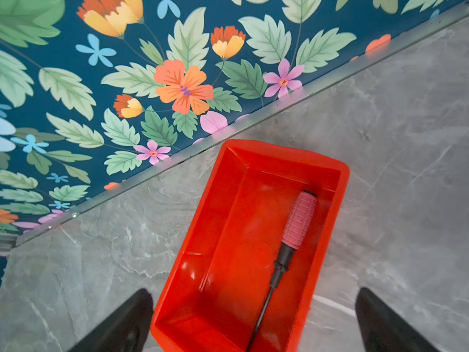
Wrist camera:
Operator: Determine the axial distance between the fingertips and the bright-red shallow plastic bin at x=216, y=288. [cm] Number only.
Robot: 10.1
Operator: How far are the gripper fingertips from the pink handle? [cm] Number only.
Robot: 13.5
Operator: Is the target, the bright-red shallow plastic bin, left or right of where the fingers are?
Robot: left
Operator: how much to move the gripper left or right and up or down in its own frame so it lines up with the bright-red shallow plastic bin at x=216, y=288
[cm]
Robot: 3.1 to the left; 12.1 down
